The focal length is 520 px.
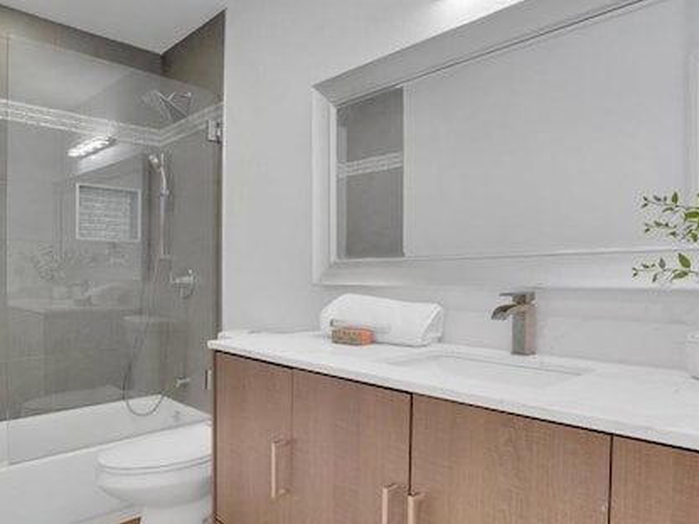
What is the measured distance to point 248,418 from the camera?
4.80ft

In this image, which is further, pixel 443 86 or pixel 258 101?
pixel 258 101

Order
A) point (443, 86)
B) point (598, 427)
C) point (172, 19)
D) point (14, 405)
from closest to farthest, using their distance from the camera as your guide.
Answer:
point (598, 427), point (443, 86), point (14, 405), point (172, 19)

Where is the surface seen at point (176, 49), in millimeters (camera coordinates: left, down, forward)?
(985, -1202, 2988)

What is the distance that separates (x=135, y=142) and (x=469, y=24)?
165 cm

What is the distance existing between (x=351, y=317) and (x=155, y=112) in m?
1.53

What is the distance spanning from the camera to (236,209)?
8.03 ft

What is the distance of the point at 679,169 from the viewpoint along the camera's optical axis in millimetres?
1162

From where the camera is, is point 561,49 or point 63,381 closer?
point 561,49

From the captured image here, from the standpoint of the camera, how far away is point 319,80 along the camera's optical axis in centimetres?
201

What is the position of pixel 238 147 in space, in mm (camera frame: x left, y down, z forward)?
(520, -533, 2446)

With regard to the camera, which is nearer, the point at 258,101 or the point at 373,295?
the point at 373,295

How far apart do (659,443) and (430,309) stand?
34.3 inches

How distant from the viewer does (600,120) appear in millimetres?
1295

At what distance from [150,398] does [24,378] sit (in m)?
0.54

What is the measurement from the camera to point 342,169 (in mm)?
1939

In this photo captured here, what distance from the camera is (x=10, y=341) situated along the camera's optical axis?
2248 millimetres

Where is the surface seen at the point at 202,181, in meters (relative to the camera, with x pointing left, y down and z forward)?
(0.73, -0.40, 2.61)

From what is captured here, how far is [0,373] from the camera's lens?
2488 mm

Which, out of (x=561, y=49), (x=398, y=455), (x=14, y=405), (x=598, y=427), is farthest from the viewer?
(x=14, y=405)

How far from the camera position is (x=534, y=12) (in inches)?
54.8

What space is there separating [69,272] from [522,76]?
6.51 ft

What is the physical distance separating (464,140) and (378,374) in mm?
823
